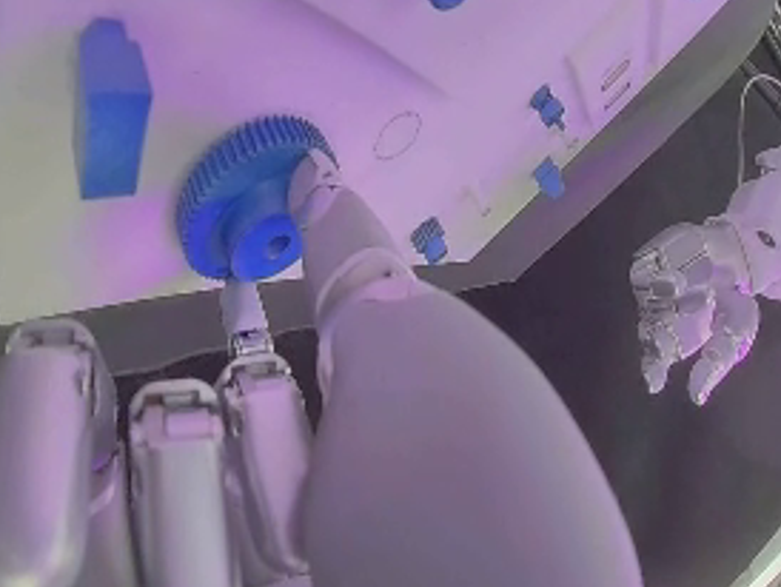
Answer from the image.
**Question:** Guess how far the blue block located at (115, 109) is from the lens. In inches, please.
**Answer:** About 2.2 inches

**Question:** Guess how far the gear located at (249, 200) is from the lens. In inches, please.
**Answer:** About 4.5 inches

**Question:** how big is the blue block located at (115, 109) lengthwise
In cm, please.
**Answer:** About 3.1 centimetres

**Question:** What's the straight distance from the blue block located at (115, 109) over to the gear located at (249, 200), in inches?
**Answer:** About 2.4 inches

